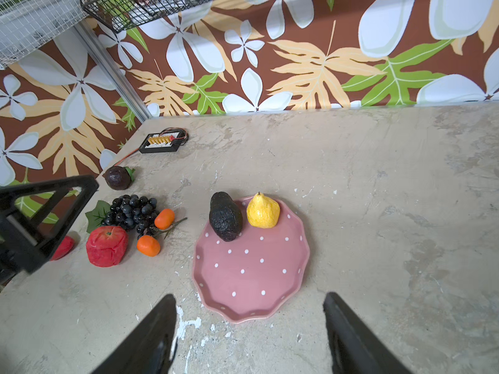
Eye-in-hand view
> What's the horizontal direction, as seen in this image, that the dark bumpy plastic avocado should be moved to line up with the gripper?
right
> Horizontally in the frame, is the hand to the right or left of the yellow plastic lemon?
left
